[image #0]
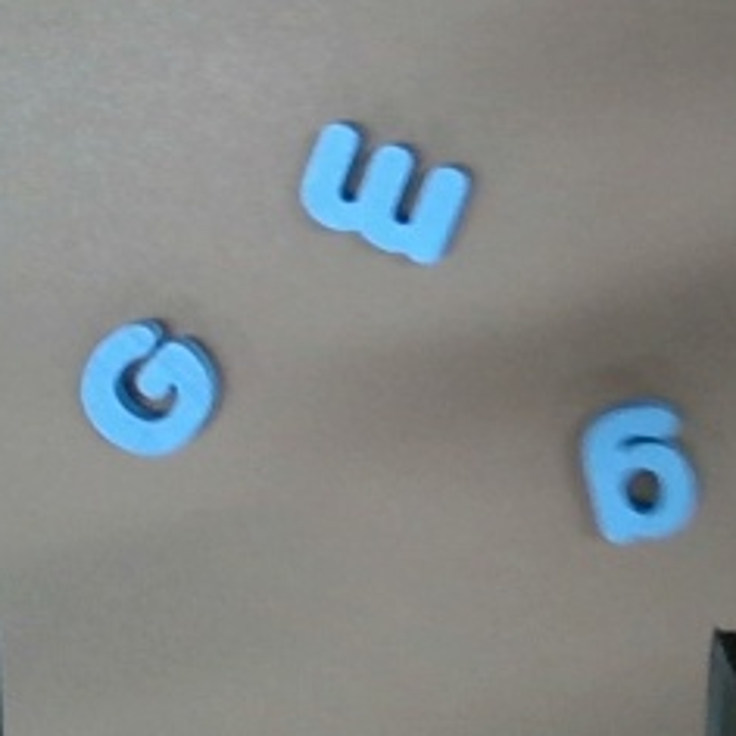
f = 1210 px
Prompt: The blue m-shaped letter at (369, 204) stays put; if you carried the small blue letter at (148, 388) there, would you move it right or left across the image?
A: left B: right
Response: B

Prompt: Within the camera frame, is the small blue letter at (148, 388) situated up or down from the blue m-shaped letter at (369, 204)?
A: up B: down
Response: B

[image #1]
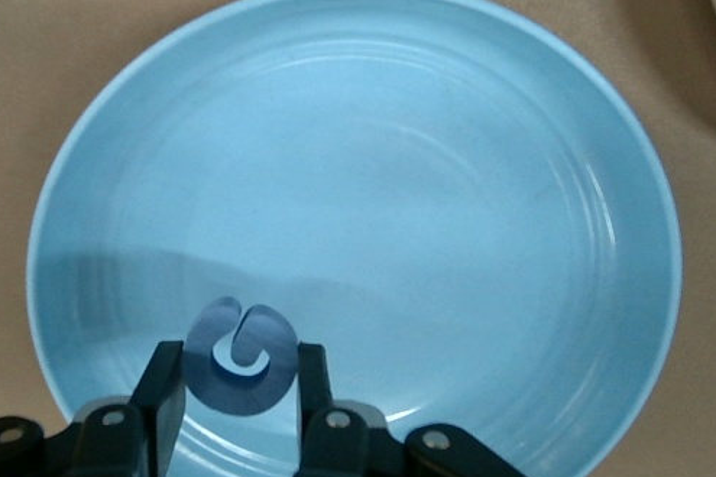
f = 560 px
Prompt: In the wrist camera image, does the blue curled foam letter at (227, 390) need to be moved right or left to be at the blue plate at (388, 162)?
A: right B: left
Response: A

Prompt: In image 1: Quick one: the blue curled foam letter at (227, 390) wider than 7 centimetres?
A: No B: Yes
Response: A

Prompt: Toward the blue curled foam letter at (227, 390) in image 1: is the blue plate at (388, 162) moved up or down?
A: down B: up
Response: A

